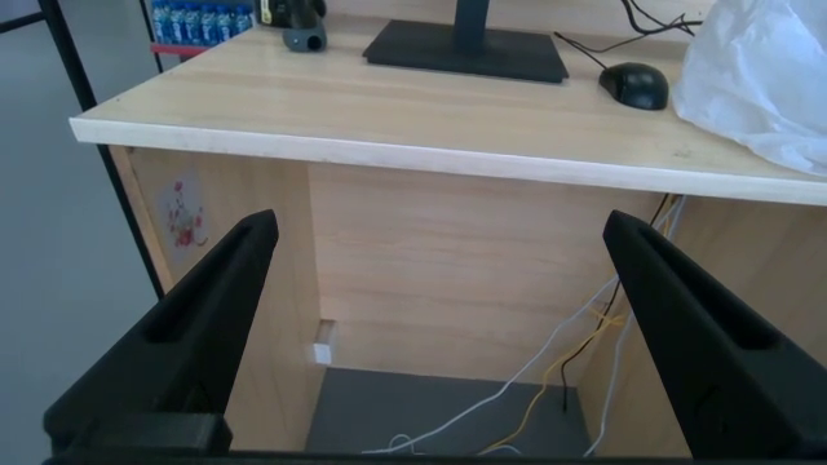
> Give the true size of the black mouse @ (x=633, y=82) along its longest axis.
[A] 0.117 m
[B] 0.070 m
B
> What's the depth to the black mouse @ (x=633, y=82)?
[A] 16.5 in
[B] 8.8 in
A
